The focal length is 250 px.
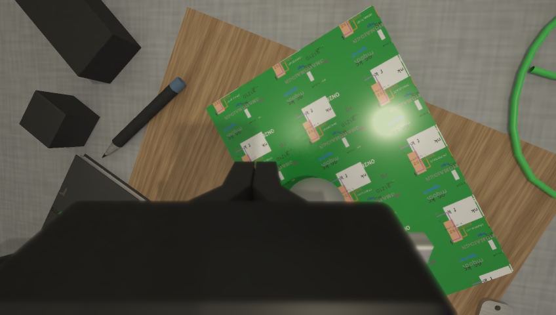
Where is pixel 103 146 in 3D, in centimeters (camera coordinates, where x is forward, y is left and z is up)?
(23.3, 16.2, 1.0)

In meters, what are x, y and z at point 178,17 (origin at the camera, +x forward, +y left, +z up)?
(0.209, 0.083, 0.116)

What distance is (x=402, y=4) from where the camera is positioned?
17.9 centimetres

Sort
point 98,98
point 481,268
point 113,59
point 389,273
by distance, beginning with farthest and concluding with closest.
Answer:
point 98,98
point 113,59
point 481,268
point 389,273

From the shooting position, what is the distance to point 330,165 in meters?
0.19

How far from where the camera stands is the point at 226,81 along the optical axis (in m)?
0.21

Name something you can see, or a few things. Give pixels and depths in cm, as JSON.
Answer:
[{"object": "pen", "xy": [146, 115], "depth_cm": 21.2}, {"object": "book", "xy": [364, 142], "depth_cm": 18.3}, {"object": "block", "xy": [84, 35], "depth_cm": 19.1}, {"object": "cube", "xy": [58, 120], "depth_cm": 19.9}]

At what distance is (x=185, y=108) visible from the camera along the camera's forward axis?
0.21 meters

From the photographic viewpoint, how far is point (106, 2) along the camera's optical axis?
0.717 feet

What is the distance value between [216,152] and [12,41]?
0.23 meters

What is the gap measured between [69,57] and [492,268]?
350 mm

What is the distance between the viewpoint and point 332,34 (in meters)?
0.18

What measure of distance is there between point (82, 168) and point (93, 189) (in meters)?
0.02

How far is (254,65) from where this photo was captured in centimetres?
20.2

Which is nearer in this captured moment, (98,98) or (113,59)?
(113,59)

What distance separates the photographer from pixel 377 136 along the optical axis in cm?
18.1

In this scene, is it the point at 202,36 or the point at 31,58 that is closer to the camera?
the point at 202,36

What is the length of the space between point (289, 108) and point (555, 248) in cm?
21.3
